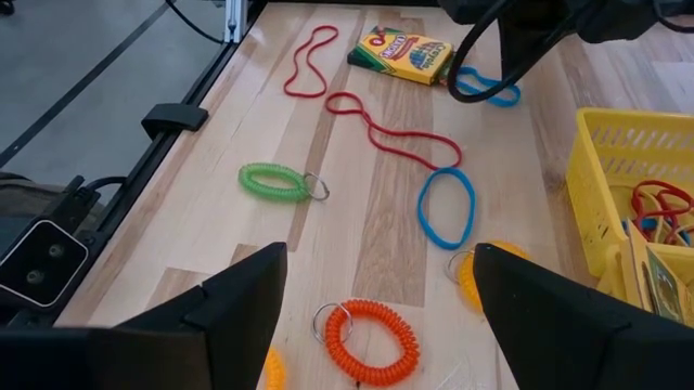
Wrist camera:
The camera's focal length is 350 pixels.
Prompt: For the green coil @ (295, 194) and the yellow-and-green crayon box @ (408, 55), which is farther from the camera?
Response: the yellow-and-green crayon box

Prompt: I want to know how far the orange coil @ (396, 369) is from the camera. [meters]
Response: 0.194 m

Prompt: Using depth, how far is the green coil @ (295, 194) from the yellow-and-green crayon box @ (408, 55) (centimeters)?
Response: 20.2 cm

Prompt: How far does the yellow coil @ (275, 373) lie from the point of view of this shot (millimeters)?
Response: 196 mm

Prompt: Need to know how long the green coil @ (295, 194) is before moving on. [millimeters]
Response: 55 mm

